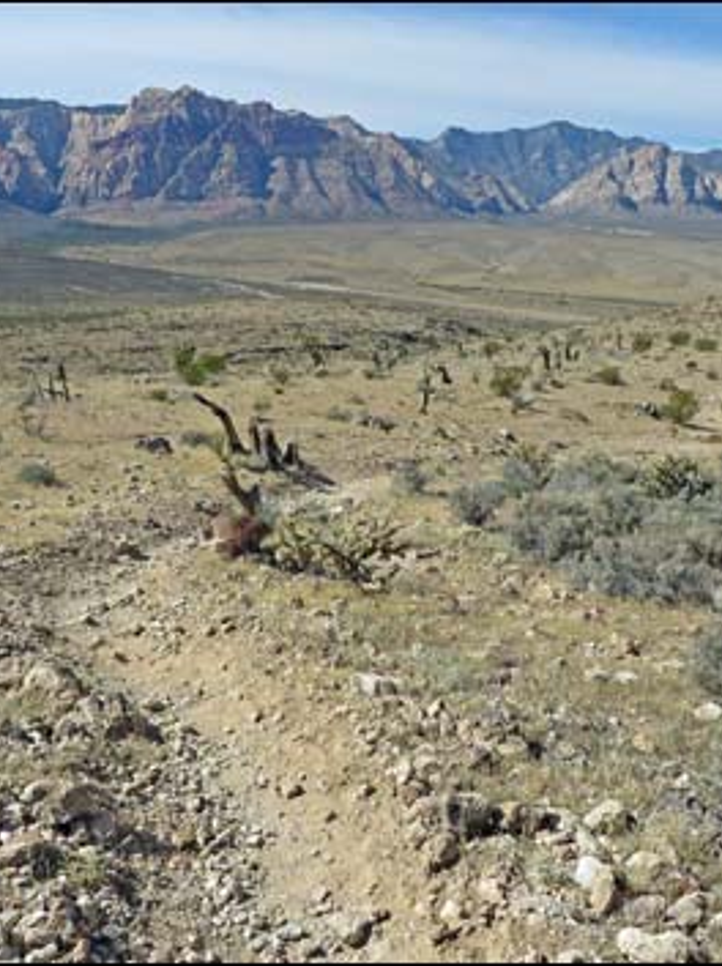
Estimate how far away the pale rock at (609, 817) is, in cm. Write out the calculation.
Edge pixels: (581, 820), (636, 820)
Actual span ≈ 32.0 cm
Span in pixels = 636 - 581 = 55 px
Focal length ≈ 1020 px
Distance from the camera = focal length × actual span / span in pixels = 1020 × 32.0 / 55 = 593.5 cm
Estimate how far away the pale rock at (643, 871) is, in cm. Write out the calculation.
Edge pixels: (660, 855), (630, 885)
Actual span ≈ 23.2 cm
Span in pixels = √((660 - 630)² + (885 - 855)²) = 42 px
Distance from the camera = focal length × actual span / span in pixels = 1020 × 23.2 / 42 = 563.4 cm
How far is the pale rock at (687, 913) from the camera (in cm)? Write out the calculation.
Edge pixels: (667, 911), (707, 911)
Actual span ≈ 20.4 cm
Span in pixels = 707 - 667 = 40 px
Distance from the camera = focal length × actual span / span in pixels = 1020 × 20.4 / 40 = 520.2 cm
